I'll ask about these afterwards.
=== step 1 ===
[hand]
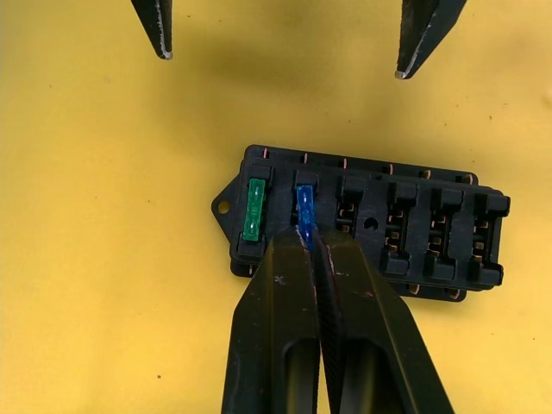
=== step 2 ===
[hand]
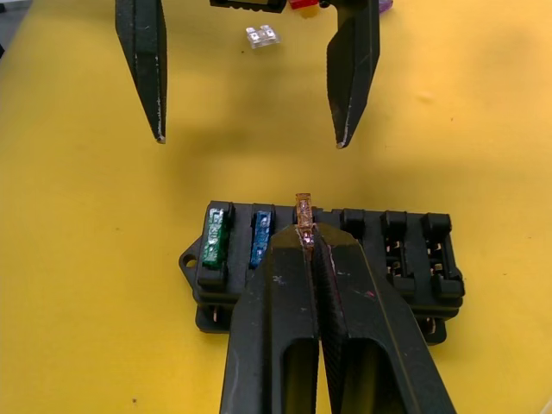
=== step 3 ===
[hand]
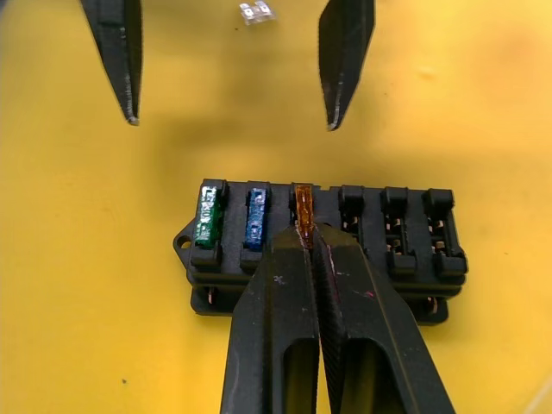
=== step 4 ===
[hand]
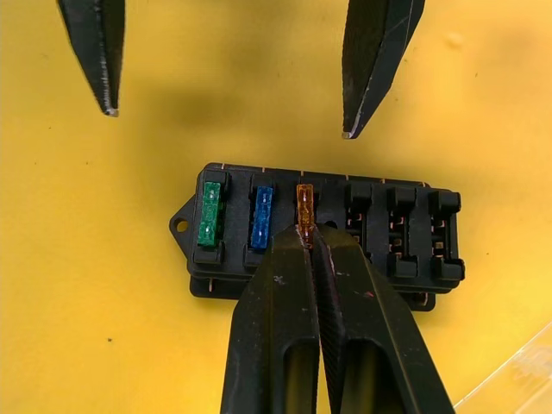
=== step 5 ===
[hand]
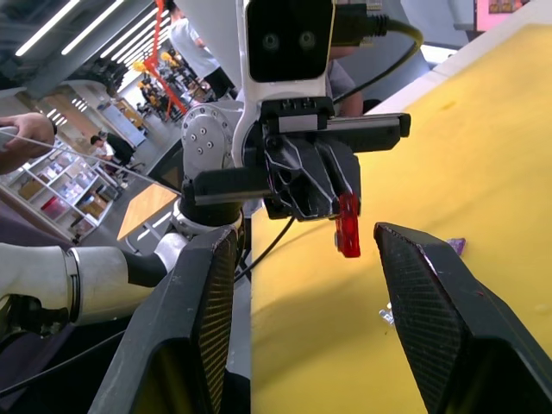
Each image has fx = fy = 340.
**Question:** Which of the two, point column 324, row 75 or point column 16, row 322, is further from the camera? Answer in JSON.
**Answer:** {"value": "point column 16, row 322"}

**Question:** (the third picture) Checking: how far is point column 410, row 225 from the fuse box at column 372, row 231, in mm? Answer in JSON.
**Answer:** {"value_mm": 14}

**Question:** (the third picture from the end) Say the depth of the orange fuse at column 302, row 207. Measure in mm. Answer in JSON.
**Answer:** {"value_mm": 111}

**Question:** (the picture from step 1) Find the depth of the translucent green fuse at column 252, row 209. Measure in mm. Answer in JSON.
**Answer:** {"value_mm": 110}

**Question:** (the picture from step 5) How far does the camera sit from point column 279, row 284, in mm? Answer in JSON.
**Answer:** {"value_mm": 417}

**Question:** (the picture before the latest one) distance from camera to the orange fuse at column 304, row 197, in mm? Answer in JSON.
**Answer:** {"value_mm": 110}

